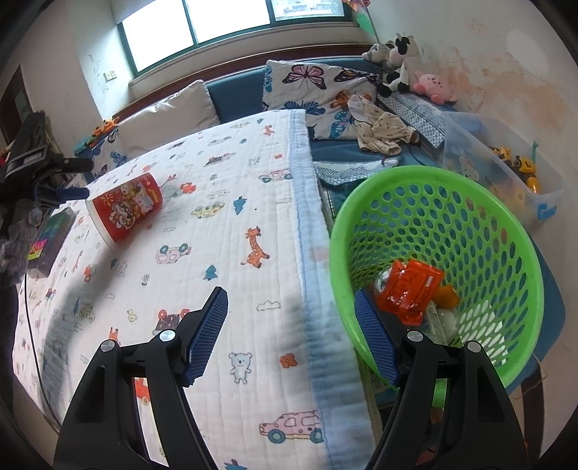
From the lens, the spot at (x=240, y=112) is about 42.2 inches away.
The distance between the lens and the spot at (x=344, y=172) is 30.8 inches.
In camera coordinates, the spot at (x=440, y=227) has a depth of 11.2 inches.
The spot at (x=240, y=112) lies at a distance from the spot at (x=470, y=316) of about 50.0 inches.
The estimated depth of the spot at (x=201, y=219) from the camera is 10.6 inches.
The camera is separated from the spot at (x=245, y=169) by 12.9 inches.
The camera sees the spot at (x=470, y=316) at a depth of 9.6 inches.
